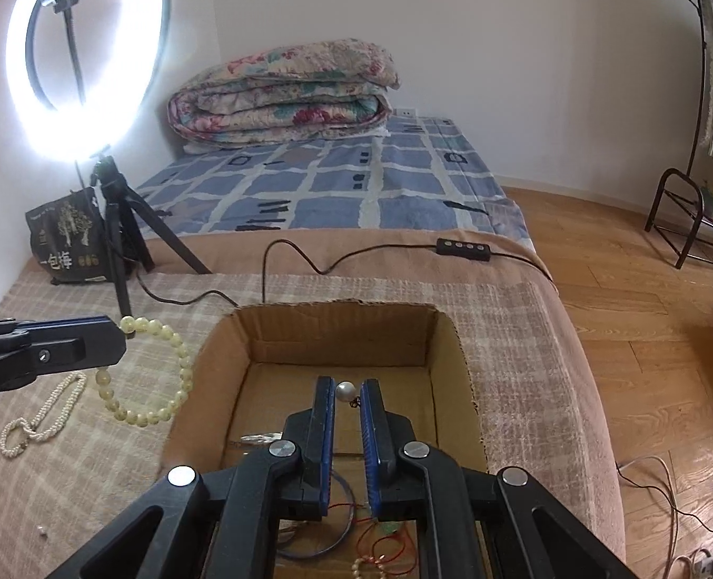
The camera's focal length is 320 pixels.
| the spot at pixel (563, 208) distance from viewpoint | 48.8 inches |
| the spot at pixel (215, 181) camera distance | 27.4 inches |
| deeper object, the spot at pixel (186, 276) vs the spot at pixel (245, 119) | the spot at pixel (245, 119) |
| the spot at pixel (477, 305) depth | 12.4 inches |
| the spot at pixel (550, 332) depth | 10.7 inches |
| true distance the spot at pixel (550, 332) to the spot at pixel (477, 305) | 3.2 inches |
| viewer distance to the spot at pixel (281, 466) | 2.8 inches |
